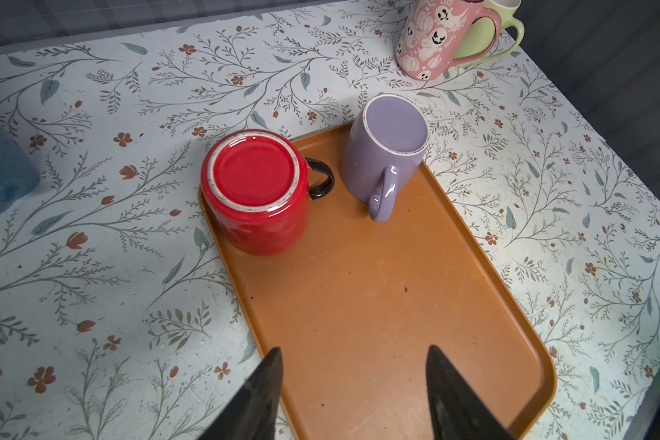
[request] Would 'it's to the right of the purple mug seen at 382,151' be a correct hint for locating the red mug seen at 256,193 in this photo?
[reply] no
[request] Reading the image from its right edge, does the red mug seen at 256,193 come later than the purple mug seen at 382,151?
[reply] yes
